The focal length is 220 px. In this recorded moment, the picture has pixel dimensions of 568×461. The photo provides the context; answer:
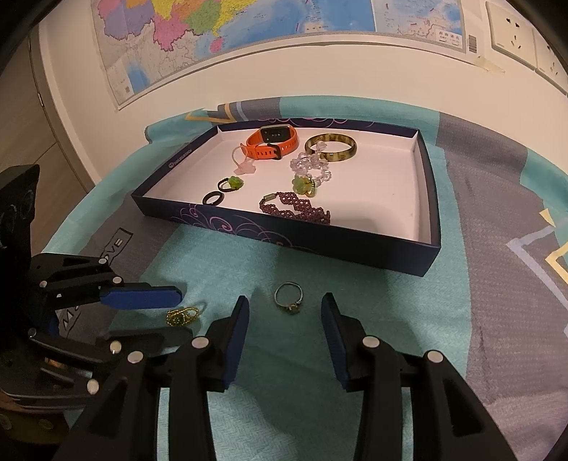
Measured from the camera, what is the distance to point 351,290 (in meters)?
0.129

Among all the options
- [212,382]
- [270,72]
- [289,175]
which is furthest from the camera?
[270,72]

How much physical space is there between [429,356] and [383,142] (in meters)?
0.246

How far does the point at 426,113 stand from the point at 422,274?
0.260 meters

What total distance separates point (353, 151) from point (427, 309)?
183 mm

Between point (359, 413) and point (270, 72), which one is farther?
point (270, 72)

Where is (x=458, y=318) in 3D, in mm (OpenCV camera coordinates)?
(109, 52, 97)

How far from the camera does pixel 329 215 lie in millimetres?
172

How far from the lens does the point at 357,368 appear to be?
0.064 metres

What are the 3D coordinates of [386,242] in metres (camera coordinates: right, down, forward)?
(0.058, 0.006, 0.115)

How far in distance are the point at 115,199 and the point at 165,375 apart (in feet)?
1.165

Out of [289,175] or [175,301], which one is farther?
[289,175]

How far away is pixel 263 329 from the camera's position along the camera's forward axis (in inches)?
4.76

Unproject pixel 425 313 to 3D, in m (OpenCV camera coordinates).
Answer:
(0.085, 0.048, 0.107)

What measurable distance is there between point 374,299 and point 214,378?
10.0 cm

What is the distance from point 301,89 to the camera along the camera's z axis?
12.43 inches

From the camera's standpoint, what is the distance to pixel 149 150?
43.2cm

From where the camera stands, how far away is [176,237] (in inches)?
7.60

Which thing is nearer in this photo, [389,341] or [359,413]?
[359,413]

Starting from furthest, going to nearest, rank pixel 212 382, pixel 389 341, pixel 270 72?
pixel 270 72
pixel 389 341
pixel 212 382

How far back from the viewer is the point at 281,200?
19.6cm

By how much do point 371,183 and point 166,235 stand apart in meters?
0.207

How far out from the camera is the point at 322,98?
0.304 m
